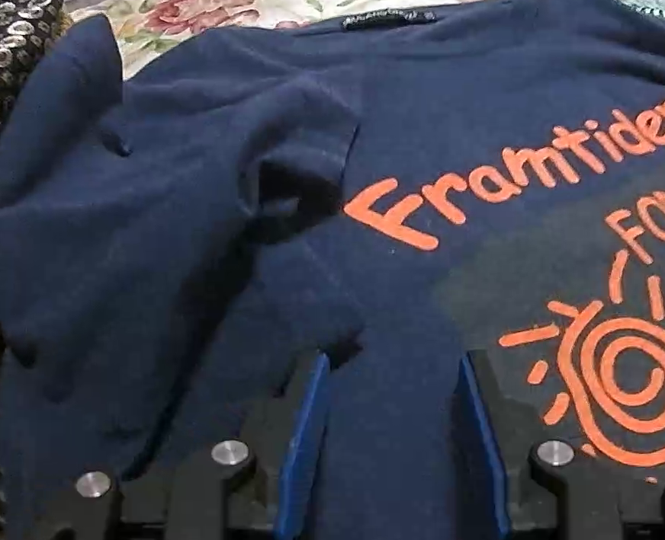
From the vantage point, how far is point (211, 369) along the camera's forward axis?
135 millimetres

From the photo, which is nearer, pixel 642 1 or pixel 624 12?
pixel 624 12

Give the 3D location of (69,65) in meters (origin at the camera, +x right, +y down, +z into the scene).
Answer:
(-0.110, -0.079, 0.156)

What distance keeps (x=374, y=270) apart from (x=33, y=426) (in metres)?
0.121

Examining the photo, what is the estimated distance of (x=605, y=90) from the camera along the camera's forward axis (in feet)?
0.686

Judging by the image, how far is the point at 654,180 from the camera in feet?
0.557

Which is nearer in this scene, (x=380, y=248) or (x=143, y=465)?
(x=143, y=465)

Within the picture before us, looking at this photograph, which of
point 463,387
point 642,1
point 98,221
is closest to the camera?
point 463,387

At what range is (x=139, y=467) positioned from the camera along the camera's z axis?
0.385 ft

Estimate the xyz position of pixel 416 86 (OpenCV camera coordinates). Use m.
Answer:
(0.039, -0.088, 0.210)

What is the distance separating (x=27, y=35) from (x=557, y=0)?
32.0 centimetres

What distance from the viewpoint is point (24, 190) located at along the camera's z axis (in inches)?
5.13

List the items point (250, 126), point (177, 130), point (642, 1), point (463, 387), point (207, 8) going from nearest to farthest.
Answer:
1. point (463, 387)
2. point (250, 126)
3. point (177, 130)
4. point (642, 1)
5. point (207, 8)

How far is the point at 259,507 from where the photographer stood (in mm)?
70

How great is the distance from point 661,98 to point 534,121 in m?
0.091

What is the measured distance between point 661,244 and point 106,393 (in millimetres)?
196

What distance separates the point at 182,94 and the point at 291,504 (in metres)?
0.197

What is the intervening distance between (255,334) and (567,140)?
0.514 ft

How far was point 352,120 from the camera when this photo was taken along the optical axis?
19.0cm

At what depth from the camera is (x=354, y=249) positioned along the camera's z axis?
0.516ft

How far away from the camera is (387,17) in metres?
0.250

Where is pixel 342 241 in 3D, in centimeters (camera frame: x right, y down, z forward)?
(0.3, -1.0, 15.9)

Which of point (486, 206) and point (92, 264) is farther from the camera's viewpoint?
point (486, 206)
